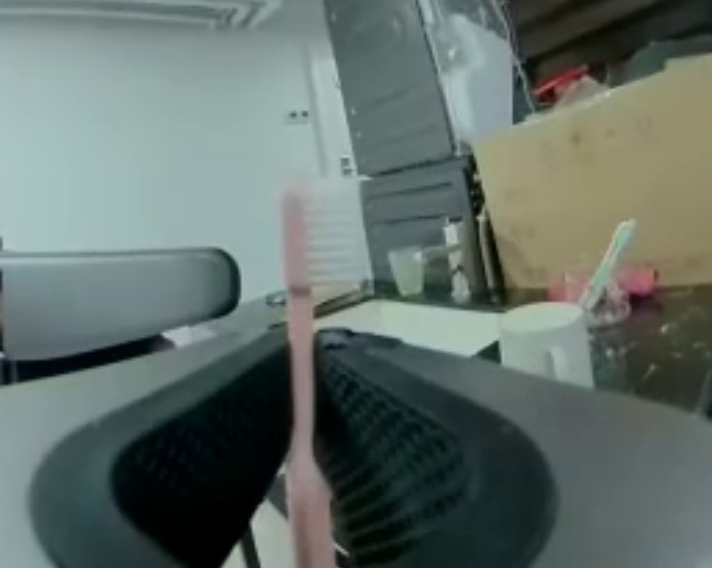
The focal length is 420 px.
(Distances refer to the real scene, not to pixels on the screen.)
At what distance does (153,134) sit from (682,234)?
264.8 cm

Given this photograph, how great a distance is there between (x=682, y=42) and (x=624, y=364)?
4.318 feet

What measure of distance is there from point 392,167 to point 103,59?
209.5 cm

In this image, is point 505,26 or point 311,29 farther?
point 311,29

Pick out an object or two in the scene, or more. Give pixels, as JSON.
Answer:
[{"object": "pink toothbrush", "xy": [300, 250]}]

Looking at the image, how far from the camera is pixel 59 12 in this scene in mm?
1778

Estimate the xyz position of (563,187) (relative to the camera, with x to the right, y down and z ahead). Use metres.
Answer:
(0.381, -0.155, 0.728)

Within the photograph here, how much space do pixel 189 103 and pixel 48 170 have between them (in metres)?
1.008

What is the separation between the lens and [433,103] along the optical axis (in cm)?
117.1

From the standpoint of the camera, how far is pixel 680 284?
2.105 ft

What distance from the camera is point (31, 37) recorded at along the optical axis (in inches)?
70.77

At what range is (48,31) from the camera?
1.846 metres

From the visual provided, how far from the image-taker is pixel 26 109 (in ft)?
6.161

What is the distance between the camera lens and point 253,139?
8.993 feet

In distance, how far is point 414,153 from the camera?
4.224ft

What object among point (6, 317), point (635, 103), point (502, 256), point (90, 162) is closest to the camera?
point (6, 317)

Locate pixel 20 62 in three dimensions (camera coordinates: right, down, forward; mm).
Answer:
(-2034, -1178, 1795)

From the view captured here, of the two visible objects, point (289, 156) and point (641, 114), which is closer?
point (641, 114)
